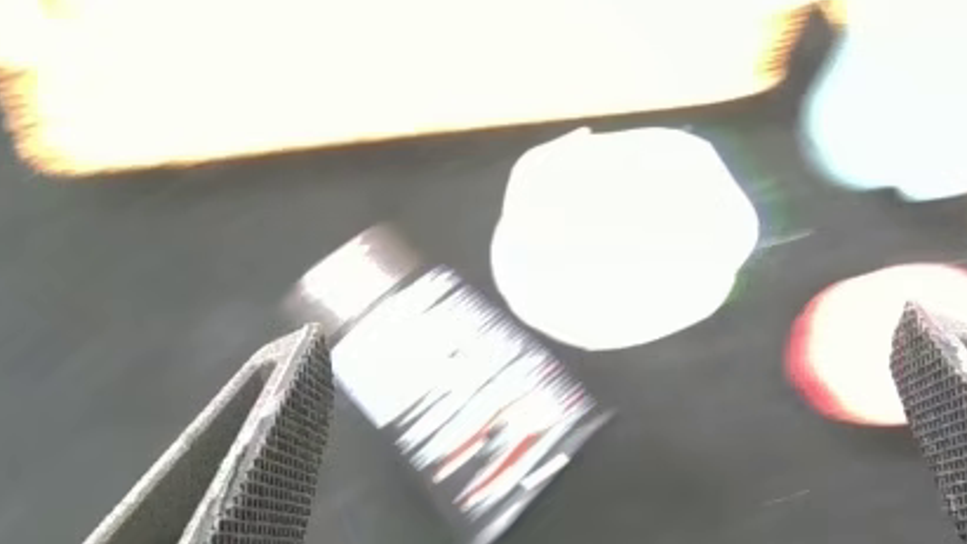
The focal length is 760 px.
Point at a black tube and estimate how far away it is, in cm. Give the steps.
Pixel: (452, 392)
Endpoints: (316, 267), (542, 487)
Size in pixels = sqrt((542 - 316)^2 + (487 - 267)^2) = 315 px
Actual size ≈ 14.7 cm
Depth = focal length * actual size / size in pixels = 760 * 14.7 / 315 = 35.5 cm
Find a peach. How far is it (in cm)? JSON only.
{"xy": [862, 349], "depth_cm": 32.5}
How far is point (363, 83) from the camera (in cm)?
37.7
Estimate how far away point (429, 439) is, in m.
0.321
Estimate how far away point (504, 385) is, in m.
0.338
